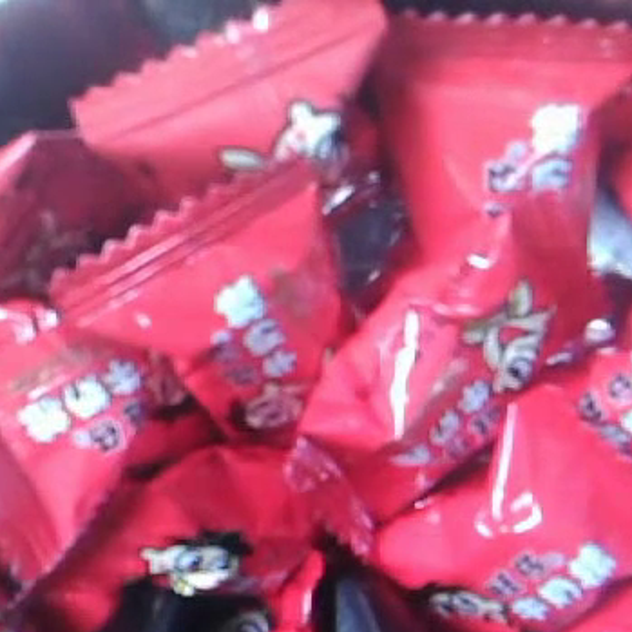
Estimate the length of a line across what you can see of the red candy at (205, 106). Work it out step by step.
True size ≈ 2.8 cm
Edge pixels: (80, 130), (363, 76)
Apparent size = sqrt((363 - 80)^2 + (130 - 76)^2) = 288 px
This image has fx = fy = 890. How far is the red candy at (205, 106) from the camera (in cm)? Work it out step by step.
Distance = focal length * true size / apparent size = 890 * 2.8 / 288 = 8.7 cm
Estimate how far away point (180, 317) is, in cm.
9.6
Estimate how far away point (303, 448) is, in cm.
9.7
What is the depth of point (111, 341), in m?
0.102
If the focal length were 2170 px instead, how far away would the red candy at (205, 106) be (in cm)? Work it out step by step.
Distance = focal length * true size / apparent size = 2170 * 2.8 / 288 = 21.1 cm
